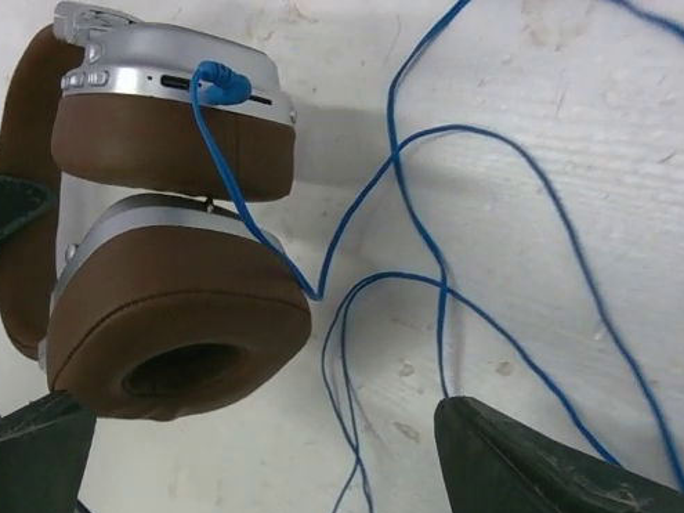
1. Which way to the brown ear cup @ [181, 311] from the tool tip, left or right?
Left
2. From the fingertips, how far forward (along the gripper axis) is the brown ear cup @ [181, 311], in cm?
Approximately 1.8 cm
